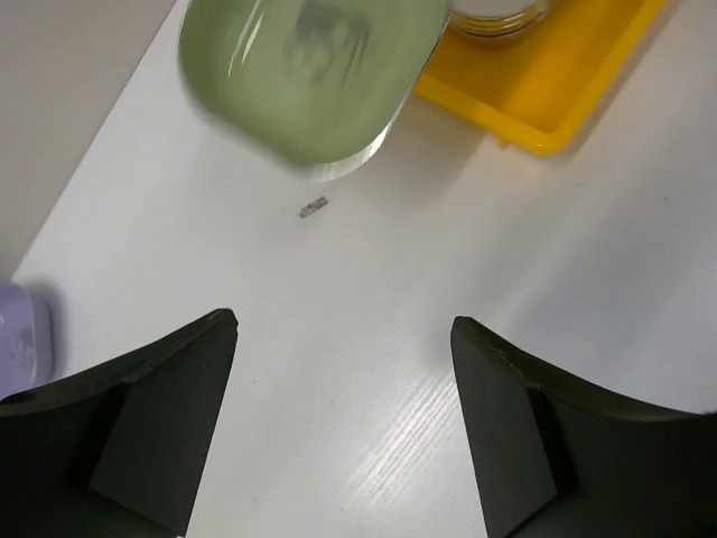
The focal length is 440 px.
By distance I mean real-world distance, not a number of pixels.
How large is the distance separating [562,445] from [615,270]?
0.31m

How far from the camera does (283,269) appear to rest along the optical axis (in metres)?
0.42

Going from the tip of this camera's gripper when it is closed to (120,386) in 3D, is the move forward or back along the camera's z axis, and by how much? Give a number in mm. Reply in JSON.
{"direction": "back", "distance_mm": 66}

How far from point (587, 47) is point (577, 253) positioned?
17.2cm

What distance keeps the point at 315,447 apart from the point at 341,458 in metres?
0.03

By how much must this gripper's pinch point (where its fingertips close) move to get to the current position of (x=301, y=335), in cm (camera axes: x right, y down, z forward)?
(-4.6, 4.1, 25.8)

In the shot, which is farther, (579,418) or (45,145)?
(45,145)

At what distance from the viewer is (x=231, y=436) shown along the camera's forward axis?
0.42 m

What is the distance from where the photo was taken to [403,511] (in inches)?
14.03

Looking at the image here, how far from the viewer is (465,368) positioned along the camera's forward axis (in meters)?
0.13

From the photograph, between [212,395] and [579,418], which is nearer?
[579,418]

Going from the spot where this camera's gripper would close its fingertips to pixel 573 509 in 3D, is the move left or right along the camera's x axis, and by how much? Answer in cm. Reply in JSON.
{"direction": "right", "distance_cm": 4.0}

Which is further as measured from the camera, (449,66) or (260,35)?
(449,66)

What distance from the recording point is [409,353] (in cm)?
37.2

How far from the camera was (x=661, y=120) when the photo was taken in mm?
333

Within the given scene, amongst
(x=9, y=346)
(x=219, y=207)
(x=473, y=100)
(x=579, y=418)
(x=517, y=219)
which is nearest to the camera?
(x=579, y=418)

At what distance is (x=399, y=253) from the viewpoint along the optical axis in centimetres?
38.7

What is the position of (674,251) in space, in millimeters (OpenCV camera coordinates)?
(232, -16, 319)

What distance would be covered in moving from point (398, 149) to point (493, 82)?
99 mm

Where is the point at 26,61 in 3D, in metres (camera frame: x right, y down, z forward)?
(-0.334, -0.213, 0.438)

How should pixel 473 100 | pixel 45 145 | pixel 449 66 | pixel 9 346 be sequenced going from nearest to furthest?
pixel 473 100 → pixel 449 66 → pixel 45 145 → pixel 9 346

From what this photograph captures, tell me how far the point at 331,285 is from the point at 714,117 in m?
0.33

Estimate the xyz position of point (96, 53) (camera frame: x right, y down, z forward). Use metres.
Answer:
(-0.291, -0.244, 0.484)

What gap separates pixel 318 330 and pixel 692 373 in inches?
11.36

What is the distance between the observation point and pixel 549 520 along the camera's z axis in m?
0.08

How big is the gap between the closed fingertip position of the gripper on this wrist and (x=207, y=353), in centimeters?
4.4

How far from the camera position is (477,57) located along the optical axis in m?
0.39
